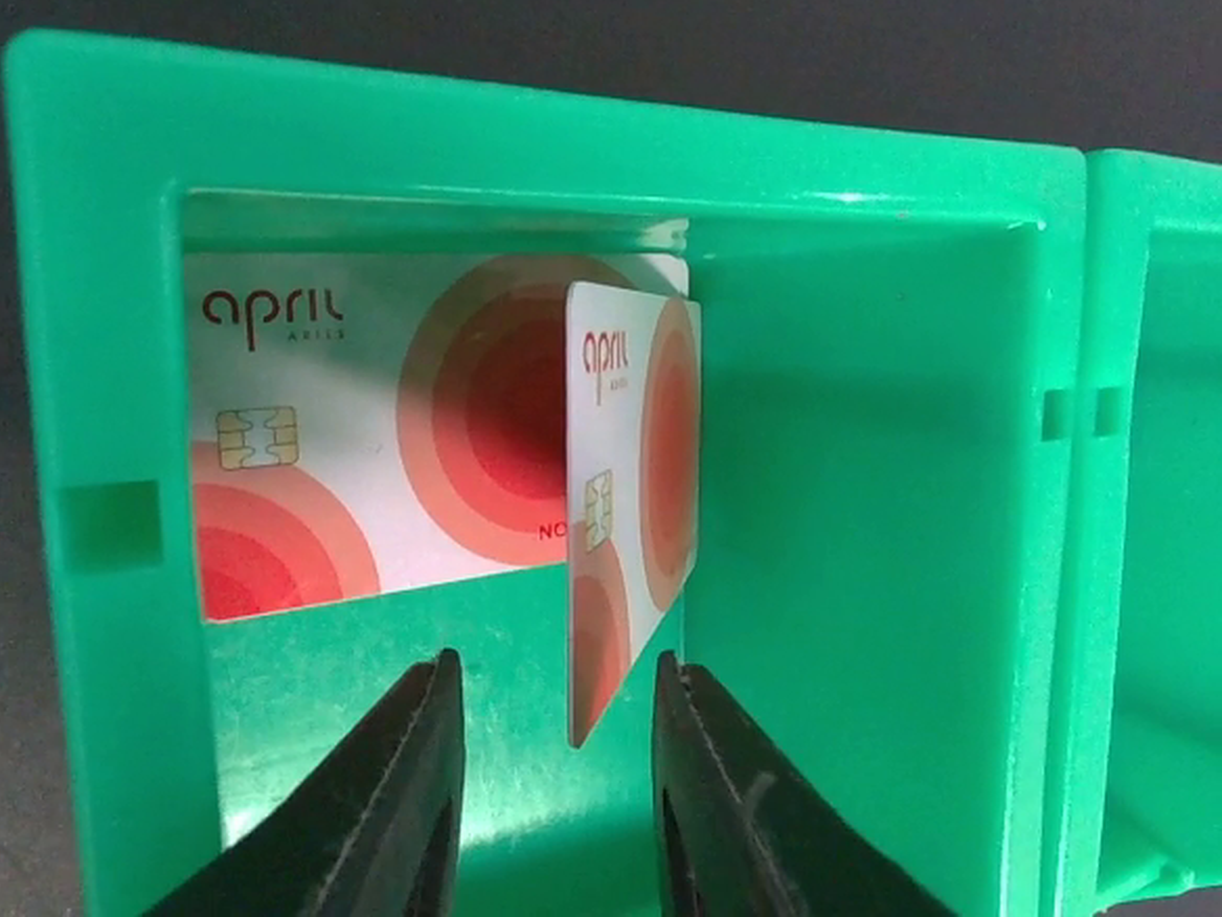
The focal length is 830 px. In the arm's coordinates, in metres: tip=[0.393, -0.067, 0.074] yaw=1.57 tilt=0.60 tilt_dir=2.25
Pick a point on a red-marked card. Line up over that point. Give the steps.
Red-marked card: pixel (632, 342)
Spot straight below the gripper: (559, 705)
Offset right in the image ≈ 0.019 m
Offset up in the image ≈ 0.042 m
Image right, in the arm's axes = (cos(yaw), sin(yaw)) = (cos(1.57), sin(1.57)) = (0.001, 1.000)
Image up, in the arm's axes = (-sin(yaw), cos(yaw)) = (-1.000, 0.001)
Move = offset right * image right + offset up * image up = 0.019 * (0.001, 1.000) + 0.042 * (-1.000, 0.001) = (-0.042, 0.019) m
New position = tip + move = (0.393, -0.067) + (-0.042, 0.019) = (0.351, -0.048) m
Length of the move = sqrt((-0.042)^2 + 0.019^2) = 0.046 m
Lined up to begin with (within 0.02 m)? 0.046 >= 0.02, so no
